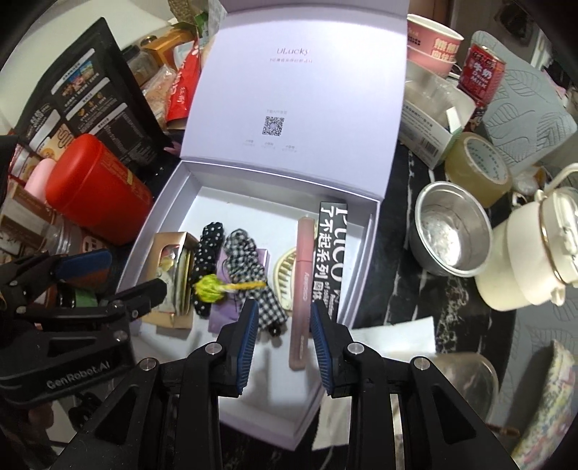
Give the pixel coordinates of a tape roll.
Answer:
[477, 170]

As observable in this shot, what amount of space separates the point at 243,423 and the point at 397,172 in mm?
322

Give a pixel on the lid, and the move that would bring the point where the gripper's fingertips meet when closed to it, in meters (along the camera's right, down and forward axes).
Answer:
(300, 90), offset (0.014, -0.180, 0.040)

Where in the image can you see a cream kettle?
(535, 253)

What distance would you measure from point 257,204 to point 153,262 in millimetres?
135

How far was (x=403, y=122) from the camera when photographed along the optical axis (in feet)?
0.77

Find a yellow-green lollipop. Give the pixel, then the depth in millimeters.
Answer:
(210, 287), 186 millimeters

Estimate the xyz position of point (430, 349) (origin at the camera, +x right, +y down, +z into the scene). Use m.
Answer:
(0.150, 0.106, 0.176)

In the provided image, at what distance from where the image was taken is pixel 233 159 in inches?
8.13

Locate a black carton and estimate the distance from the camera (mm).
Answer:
(331, 253), 189 mm

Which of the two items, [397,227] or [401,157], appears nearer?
[397,227]

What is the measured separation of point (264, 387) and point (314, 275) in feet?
0.40

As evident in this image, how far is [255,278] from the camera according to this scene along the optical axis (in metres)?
0.19

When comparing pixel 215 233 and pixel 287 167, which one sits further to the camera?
pixel 215 233

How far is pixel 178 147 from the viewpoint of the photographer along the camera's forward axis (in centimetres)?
27.5

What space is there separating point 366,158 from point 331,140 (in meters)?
0.04

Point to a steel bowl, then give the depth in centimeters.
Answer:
(452,235), 20.1 centimeters

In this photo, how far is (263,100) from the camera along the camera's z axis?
182 mm

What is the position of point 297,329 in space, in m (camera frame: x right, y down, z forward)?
(0.011, 0.071, 0.181)

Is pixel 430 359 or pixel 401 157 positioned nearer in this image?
pixel 430 359

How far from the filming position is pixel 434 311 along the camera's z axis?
7.46 inches

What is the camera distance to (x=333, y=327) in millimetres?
94

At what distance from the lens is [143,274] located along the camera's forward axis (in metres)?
0.22
